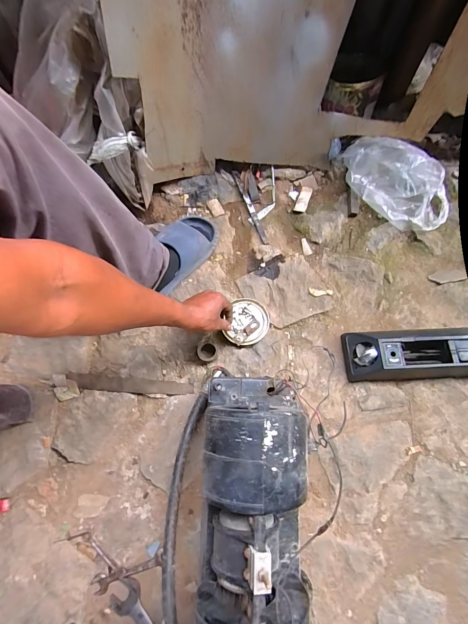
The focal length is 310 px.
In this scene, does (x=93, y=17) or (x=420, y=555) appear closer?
(x=93, y=17)

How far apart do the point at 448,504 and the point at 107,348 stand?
2.415 ft

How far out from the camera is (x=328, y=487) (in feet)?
1.965

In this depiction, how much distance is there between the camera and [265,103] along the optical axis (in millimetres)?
679

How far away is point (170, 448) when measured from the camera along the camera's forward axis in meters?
0.610

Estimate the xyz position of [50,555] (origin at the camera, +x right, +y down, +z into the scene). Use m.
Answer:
(-0.331, 0.440, 0.559)

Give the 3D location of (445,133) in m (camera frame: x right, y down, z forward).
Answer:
(0.606, -0.514, 0.888)

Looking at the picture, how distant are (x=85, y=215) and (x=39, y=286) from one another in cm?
13.8

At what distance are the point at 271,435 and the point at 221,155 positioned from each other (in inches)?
26.53

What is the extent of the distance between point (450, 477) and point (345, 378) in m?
0.262

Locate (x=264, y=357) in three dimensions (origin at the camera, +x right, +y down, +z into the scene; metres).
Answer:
(0.066, 0.098, 0.662)

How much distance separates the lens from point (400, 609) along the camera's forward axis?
54.1cm

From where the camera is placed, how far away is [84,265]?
0.314m

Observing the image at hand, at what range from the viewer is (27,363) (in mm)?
652

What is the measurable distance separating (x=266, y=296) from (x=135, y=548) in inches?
21.87

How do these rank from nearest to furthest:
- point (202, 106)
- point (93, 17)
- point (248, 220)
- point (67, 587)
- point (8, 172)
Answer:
point (8, 172) < point (93, 17) < point (67, 587) < point (202, 106) < point (248, 220)

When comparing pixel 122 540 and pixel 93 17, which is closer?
pixel 93 17

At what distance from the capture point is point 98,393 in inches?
25.18

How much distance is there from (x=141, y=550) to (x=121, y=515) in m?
0.072

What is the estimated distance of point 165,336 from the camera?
26.64 inches

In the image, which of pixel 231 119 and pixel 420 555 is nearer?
pixel 420 555

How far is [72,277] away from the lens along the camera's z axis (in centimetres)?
30.1

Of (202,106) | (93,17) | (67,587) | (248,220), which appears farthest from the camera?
(248,220)
